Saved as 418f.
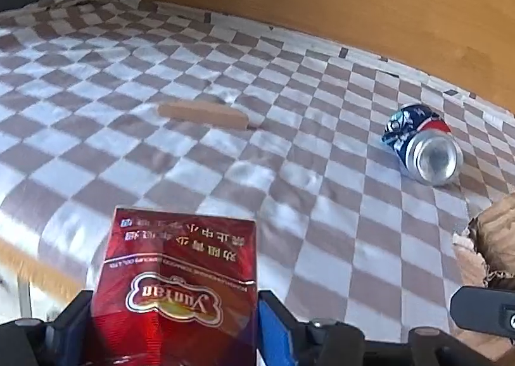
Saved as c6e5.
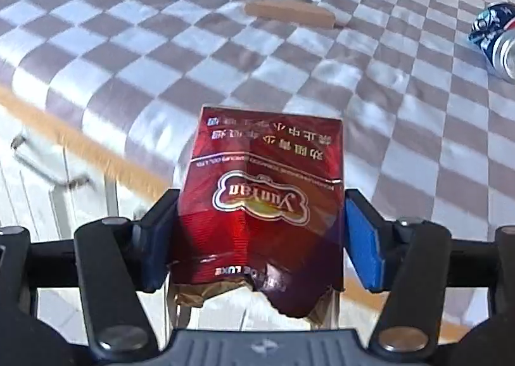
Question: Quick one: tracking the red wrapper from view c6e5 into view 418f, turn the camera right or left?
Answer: Left

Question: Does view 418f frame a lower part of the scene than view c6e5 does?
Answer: No

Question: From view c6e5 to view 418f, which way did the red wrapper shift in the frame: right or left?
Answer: Left

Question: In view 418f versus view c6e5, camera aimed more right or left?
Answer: Right

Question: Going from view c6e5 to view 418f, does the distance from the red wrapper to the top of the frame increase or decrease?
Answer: Increase

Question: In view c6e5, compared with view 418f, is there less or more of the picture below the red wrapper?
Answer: More

